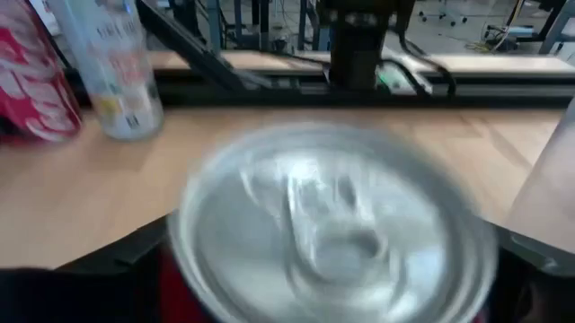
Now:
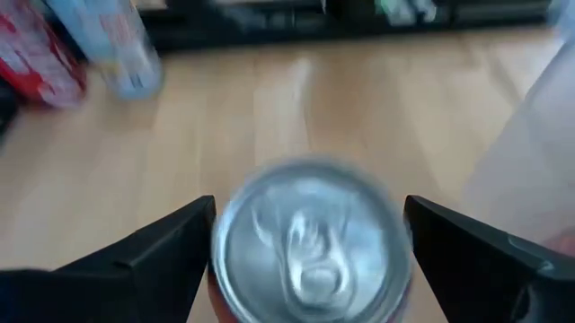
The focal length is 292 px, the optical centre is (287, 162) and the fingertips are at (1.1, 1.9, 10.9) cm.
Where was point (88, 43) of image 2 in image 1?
[92, 76]
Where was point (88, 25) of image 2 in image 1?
[96, 57]
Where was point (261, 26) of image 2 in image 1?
[268, 85]
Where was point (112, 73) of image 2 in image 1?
[110, 109]
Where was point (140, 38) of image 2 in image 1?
[147, 81]
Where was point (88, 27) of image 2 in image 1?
[96, 59]
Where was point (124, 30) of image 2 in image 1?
[132, 67]
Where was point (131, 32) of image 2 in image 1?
[139, 72]
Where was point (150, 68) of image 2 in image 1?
[150, 111]
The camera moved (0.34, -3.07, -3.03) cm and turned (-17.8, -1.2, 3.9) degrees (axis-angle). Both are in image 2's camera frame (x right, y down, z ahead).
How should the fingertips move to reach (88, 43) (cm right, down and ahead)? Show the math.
Same point in image 1: (92, 76)
Lens distortion: small
Corrected for the turn = (92, 76) rotated by (17.8, 1.2, -3.9) degrees = (63, -18)
Parallax in y = -18 - 43 = -61 px
Pixels from centre = -18 - 162 = -180 px
Depth = (focal length * move down - pixels from centre * move ahead) / parallax = (292 * (-3.07) - (-180) * (-3.03)) / (-61) = (-896.44 - 545.4) / (-61) = -1441.84 / (-61) = 23.6 cm
Right of the camera ≈ -16.3 cm
Down from the camera ≈ -9.8 cm
From the fingertips = (right, down, depth) - fingertips = (-16.3, -9.8, 23.6) - (1.1, 1.9, 10.9) = (-17.4, -11.7, 12.7) cm
Would the fingertips close on that exact spot? no
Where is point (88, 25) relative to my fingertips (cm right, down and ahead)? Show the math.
Same point in image 1: (96, 57)
Lens distortion: small
Corrected for the turn = (96, 57) rotated by (17.8, 1.2, -3.9) degrees = (61, -43)
Parallax in y = -43 - 25 = -68 px
Pixels from centre = -43 - 162 = -205 px
Depth = (focal length * move down - pixels from centre * move ahead) / parallax = (292 * (-3.07) - (-205) * (-3.03)) / (-68) = (-896.44 - 621.15) / (-68) = -1517.59 / (-68) = 22.3 cm
Right of the camera ≈ -15.4 cm
Down from the camera ≈ -10.7 cm
From the fingertips = (right, down, depth) - fingertips = (-15.4, -10.7, 22.3) - (1.1, 1.9, 10.9) = (-16.5, -12.6, 11.4) cm
Would the fingertips close on that exact spot? no
